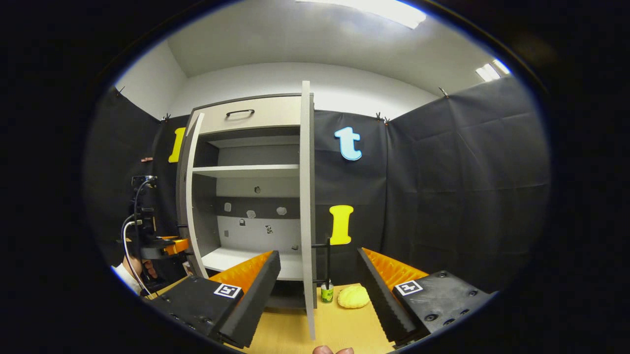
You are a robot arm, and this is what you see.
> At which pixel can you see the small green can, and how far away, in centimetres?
[327, 293], 59 centimetres
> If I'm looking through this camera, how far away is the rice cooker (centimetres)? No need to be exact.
There isn't a rice cooker in this view.
